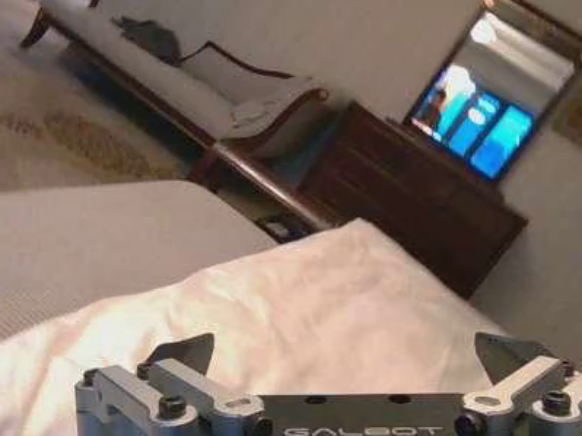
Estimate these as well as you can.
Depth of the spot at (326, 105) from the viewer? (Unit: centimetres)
The camera is 309.5cm from the spot at (326, 105).

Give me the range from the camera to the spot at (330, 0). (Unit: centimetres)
363.5cm, roughly.

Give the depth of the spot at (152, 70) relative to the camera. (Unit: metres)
3.313m or so.

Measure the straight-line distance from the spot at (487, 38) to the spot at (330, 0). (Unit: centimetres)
approx 101.3cm

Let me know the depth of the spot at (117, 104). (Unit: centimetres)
I'd say 368.4cm.

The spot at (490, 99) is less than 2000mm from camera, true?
no

